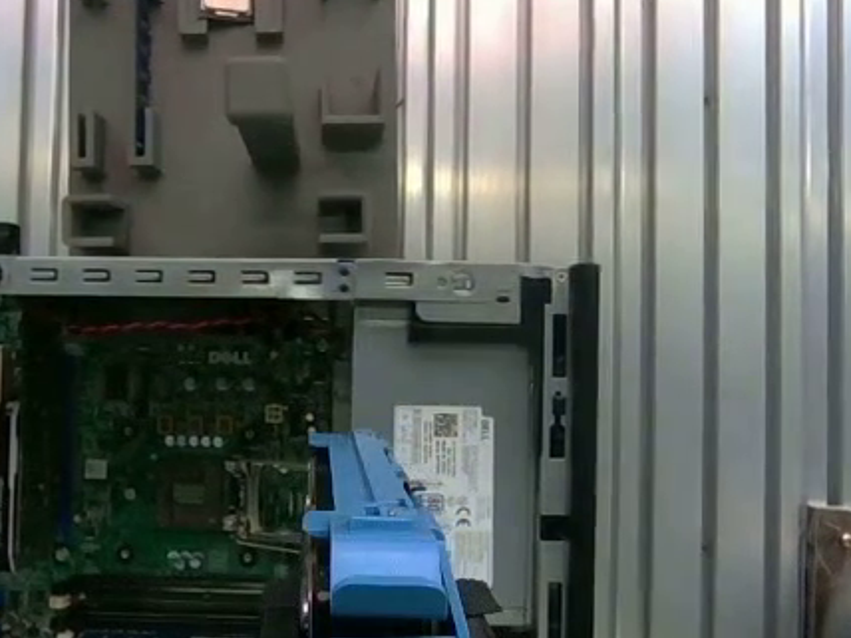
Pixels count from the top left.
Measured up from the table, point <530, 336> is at 16.5 centimetres.
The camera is 50.2 centimetres above the table.
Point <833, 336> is 0.0 centimetres above the table.
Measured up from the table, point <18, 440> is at 9.0 centimetres.
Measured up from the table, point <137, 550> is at 2.0 centimetres.
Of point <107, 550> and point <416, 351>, point <107, 550> is lower.
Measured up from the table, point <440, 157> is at 0.0 centimetres.
